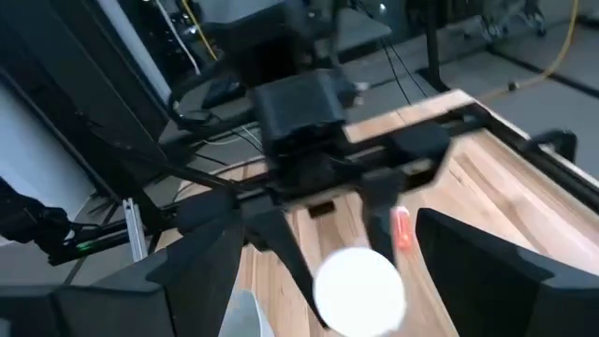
1. Next: the spot at 374,241 or the spot at 143,68, which is closer to the camera?
The spot at 374,241
2. Given the spot at 517,116 and the spot at 41,144, return the one farther from the camera.
The spot at 41,144
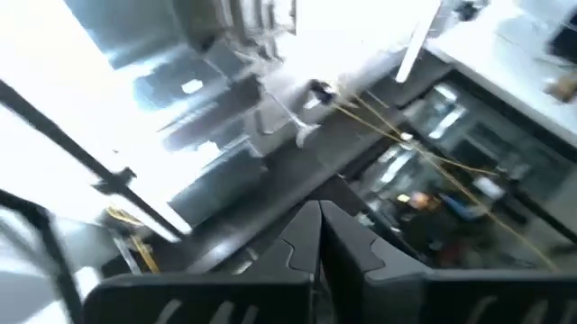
3. Given the spot at 276,68 and the spot at 196,226, return the one farther from the camera.
The spot at 196,226
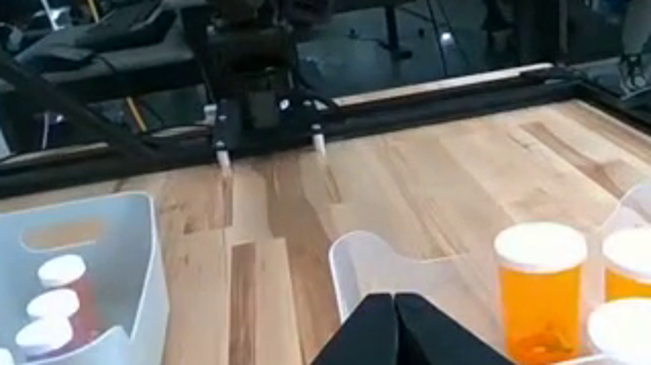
4. Given the spot at 86,49 and the spot at 296,310, return the one farther from the camera.
The spot at 86,49
